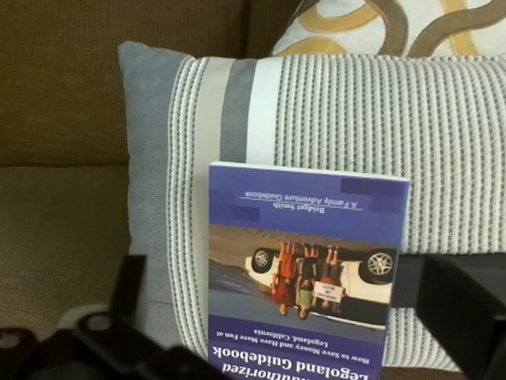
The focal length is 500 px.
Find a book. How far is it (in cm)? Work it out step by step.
Position in the image: (305, 223)
Endpoints: (208, 273), (392, 287)
Span in the image = sqrt((392 - 208)^2 + (287 - 273)^2) = 185 px
Real span: about 15.4 cm
Distance = focal length * real span / span in the image = 500 * 15.4 / 185 = 41.6 cm
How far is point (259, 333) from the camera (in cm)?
46.3
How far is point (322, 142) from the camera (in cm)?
42.0
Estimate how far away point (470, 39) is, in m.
0.456
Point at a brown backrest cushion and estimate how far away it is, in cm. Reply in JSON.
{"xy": [36, 25], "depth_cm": 91.5}
